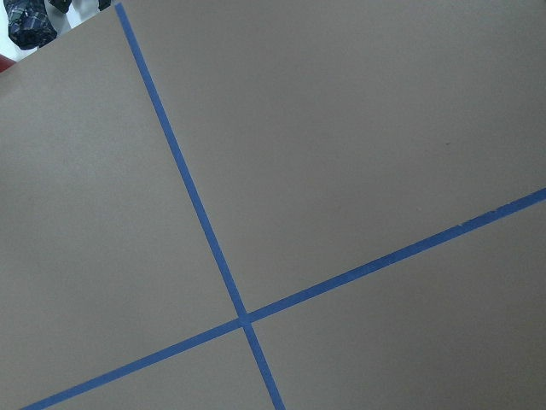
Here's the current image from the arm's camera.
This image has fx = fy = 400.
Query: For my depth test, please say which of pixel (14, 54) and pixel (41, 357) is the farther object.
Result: Looks like pixel (14, 54).
